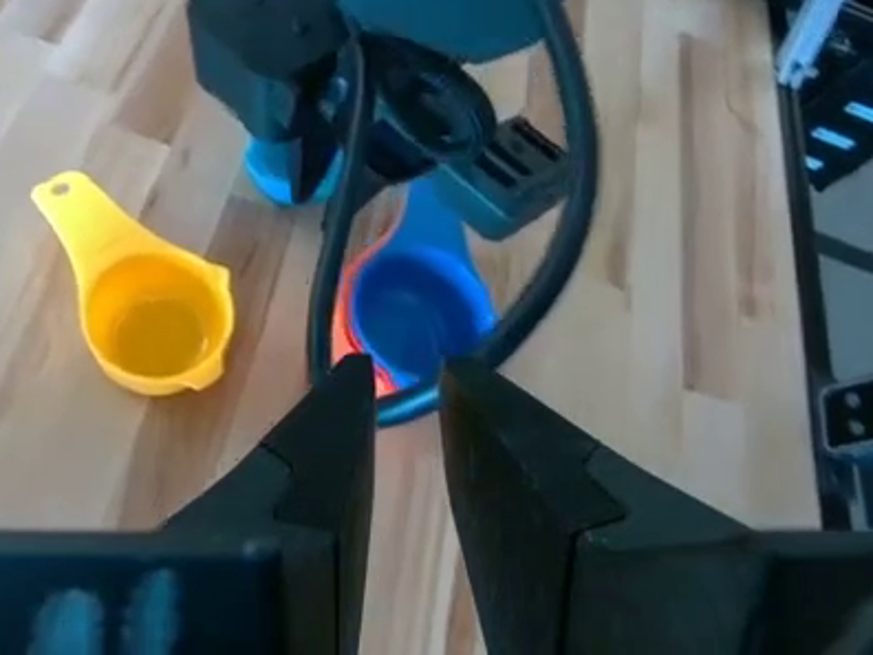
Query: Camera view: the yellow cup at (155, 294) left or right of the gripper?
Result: The yellow cup at (155, 294)? left.
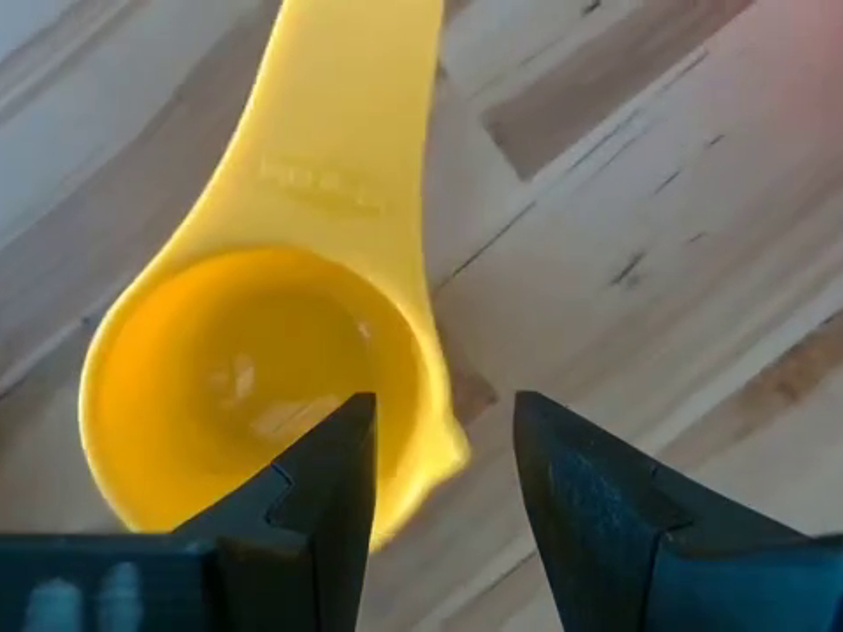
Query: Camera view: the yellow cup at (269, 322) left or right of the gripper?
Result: The yellow cup at (269, 322)? left.
